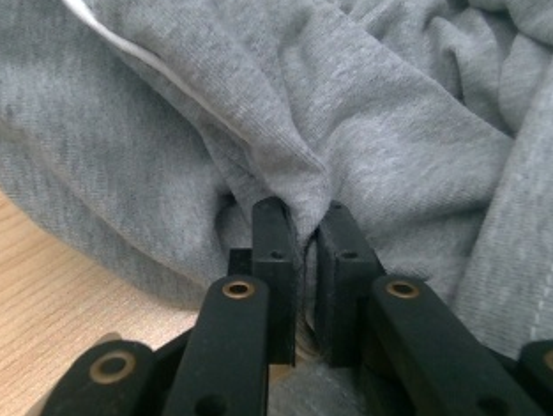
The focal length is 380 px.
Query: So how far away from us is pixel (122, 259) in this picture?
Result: ~9.5cm
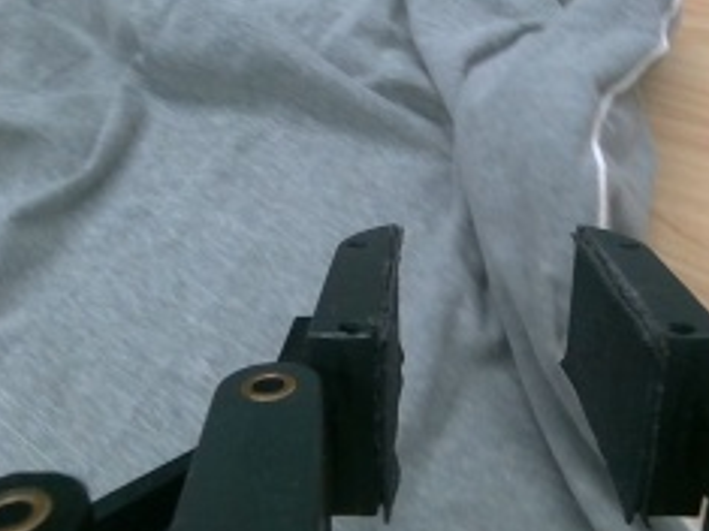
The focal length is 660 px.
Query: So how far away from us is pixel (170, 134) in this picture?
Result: ~27.4cm
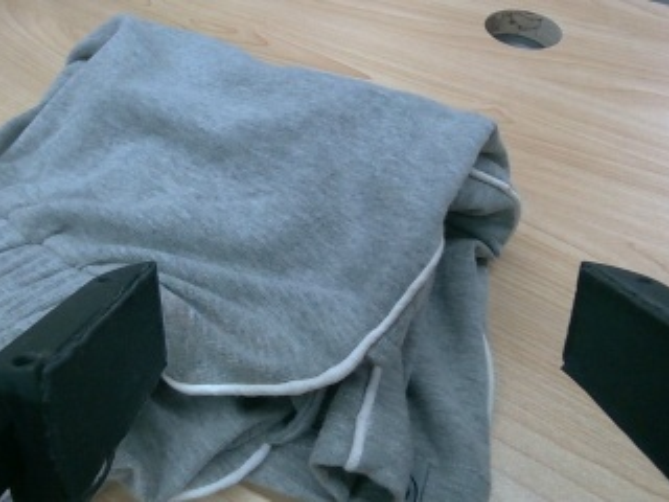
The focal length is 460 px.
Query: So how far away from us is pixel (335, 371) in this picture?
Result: ~11.5cm
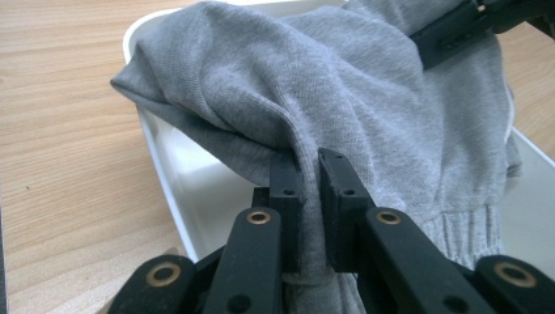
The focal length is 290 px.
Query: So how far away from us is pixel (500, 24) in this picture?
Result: ~14.6cm
